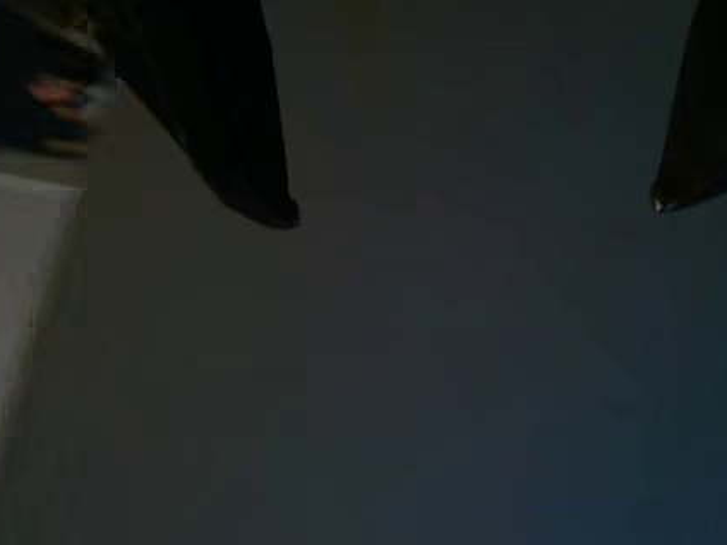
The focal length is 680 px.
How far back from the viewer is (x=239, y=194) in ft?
0.316

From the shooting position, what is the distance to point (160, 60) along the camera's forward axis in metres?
0.075

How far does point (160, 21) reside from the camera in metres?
0.072

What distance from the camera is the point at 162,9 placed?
2.78 inches

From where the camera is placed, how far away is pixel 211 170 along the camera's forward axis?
0.297 feet

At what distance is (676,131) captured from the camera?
0.102m

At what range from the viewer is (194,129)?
0.274 feet
